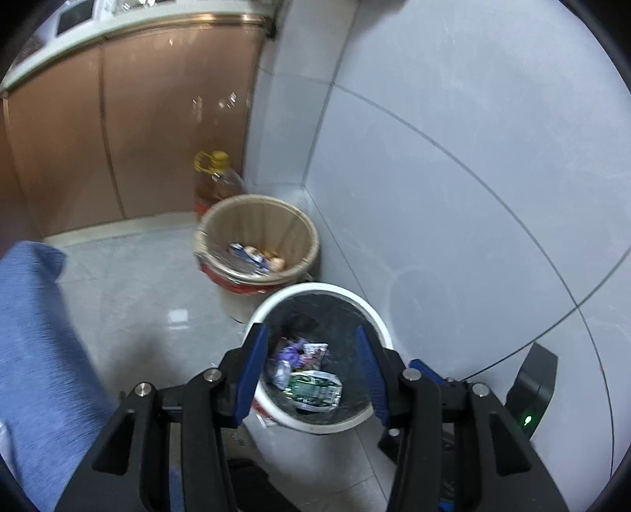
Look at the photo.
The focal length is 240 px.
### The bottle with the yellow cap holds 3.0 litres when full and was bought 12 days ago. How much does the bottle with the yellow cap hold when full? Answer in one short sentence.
The bottle holds 3.0 litres when full.

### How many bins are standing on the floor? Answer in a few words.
Two bins

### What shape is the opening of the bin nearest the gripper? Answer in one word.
Round

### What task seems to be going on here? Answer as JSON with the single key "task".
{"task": "handling rubbish at the bins"}

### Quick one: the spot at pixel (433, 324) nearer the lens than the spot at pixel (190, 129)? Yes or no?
yes

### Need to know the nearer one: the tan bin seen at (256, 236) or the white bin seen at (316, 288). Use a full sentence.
Out of the tan bin seen at (256, 236) and the white bin seen at (316, 288), closest to the camera is the white bin.

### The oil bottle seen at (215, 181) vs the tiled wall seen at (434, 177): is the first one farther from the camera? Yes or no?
yes

